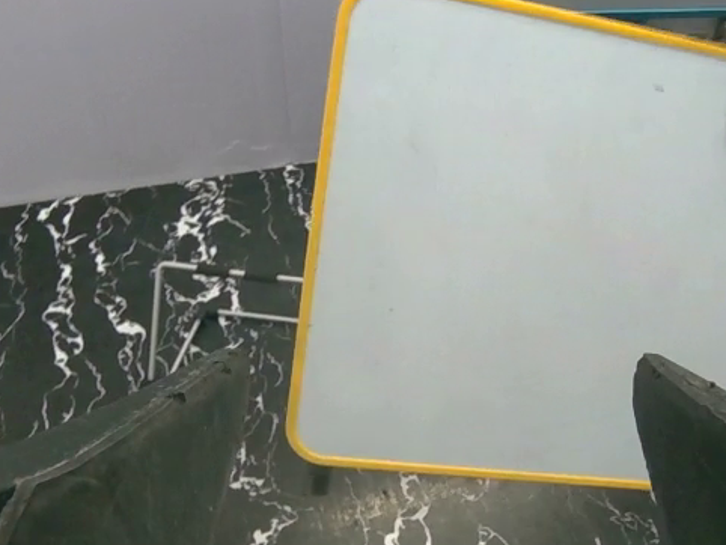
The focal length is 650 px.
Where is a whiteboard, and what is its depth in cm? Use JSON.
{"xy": [564, 229], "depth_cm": 36.9}
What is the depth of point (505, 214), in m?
0.36
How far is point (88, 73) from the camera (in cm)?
67.7
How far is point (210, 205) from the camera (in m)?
0.76
